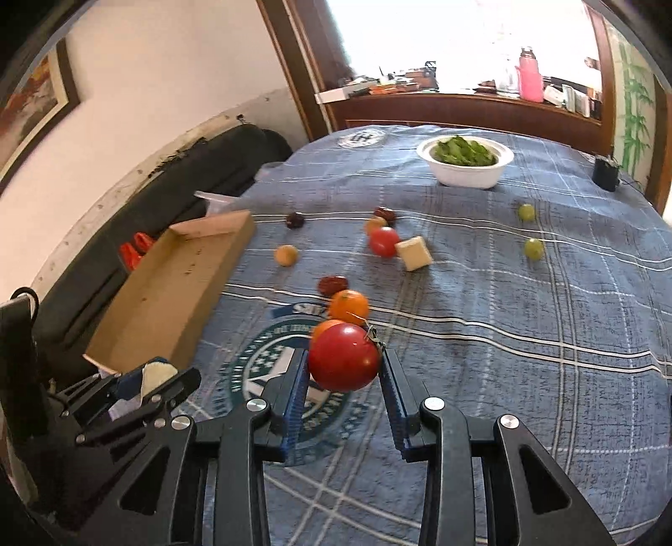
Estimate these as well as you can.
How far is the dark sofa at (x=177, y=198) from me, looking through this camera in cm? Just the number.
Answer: 98.6
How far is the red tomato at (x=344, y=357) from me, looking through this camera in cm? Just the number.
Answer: 10.5
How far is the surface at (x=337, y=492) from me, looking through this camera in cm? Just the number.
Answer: 13.4
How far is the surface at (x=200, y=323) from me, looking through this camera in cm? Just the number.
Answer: 26.3
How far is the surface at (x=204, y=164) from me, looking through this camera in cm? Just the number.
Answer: 103.1
